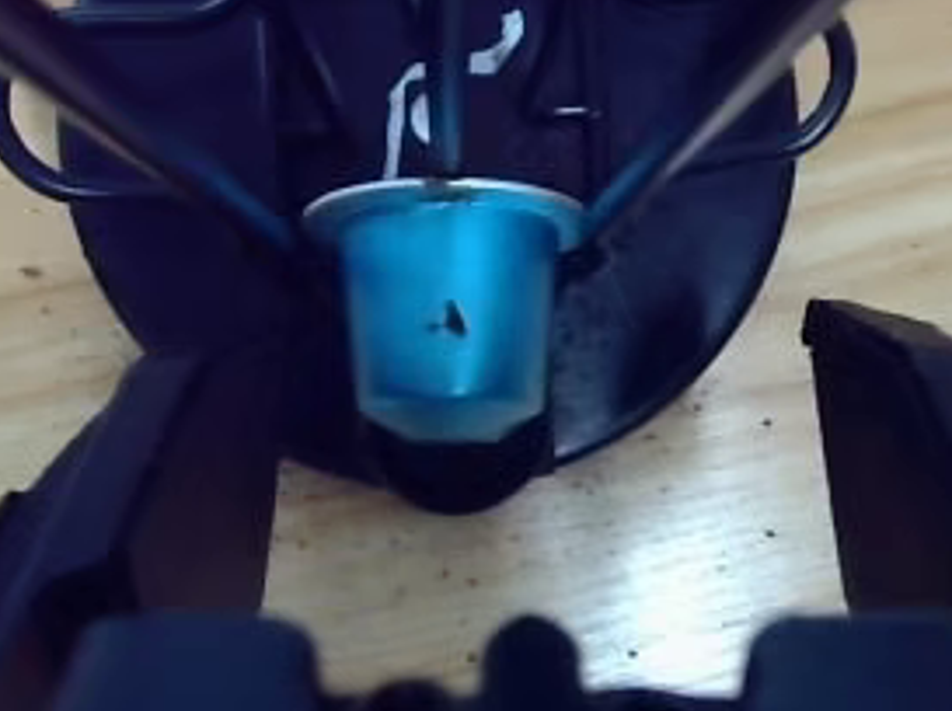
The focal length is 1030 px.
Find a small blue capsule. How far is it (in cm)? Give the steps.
Pixel: (448, 297)
Endpoints: (442, 182), (442, 447)
Apparent span = 447 − 182 = 265 px
Physical span ≈ 3.3 cm
Depth = focal length × physical span / apparent span = 1030 × 3.3 / 265 = 12.8 cm
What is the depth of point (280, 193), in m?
0.153
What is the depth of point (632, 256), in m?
0.159
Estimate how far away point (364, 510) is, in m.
0.163
